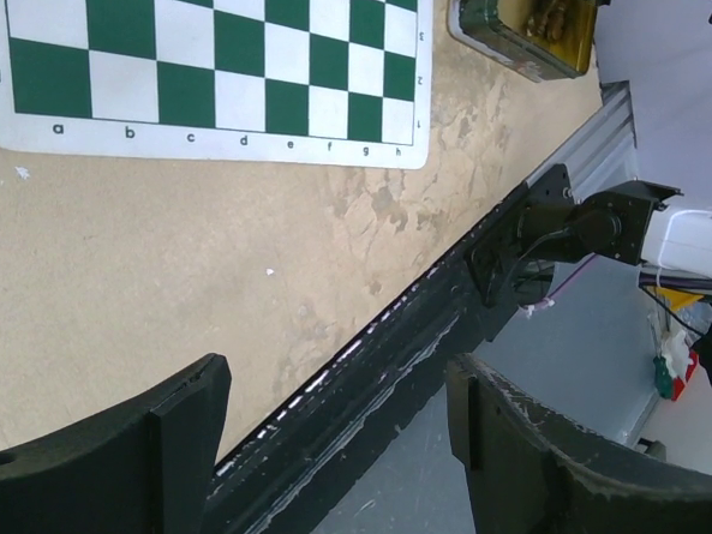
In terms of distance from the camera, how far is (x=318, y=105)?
39.2 centimetres

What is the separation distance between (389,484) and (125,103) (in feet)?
1.285

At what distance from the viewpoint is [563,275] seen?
651 mm

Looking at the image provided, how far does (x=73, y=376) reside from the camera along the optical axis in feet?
1.010

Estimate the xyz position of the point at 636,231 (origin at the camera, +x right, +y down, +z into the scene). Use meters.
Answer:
(0.250, -0.032, 0.450)

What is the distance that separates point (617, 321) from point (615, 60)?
375mm

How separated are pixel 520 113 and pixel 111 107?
418 mm

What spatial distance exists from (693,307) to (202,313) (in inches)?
33.35

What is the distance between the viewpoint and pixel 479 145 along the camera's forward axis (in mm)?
522

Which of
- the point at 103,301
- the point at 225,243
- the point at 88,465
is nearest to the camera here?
the point at 88,465

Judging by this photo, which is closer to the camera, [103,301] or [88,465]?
[88,465]

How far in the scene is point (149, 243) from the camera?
327mm

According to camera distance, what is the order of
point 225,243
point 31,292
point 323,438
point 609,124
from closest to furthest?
point 31,292 < point 225,243 < point 323,438 < point 609,124

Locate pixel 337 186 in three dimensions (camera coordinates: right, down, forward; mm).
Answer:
(-14, -64, 414)

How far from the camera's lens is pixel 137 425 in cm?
9.0

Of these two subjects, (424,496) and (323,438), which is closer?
(323,438)

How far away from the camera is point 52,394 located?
30.2 cm

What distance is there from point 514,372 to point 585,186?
0.855 feet

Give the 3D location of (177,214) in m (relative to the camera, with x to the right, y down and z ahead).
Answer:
(-0.115, -0.034, 0.335)

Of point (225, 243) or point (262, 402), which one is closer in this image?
point (225, 243)

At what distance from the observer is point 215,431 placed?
0.132 metres

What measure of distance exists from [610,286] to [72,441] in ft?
2.554

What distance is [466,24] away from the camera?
0.455 meters
